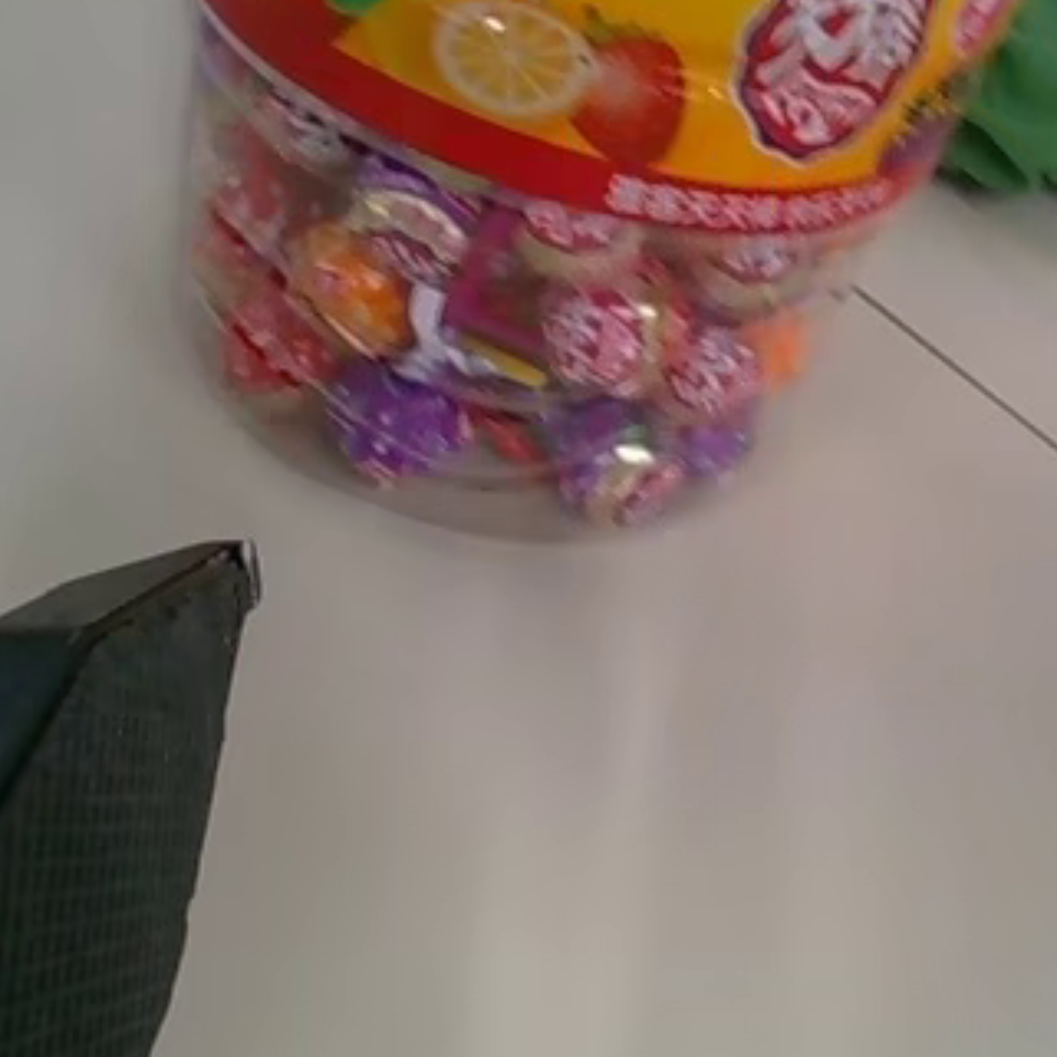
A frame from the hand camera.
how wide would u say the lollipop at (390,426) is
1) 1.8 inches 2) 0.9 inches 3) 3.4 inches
2) 0.9 inches
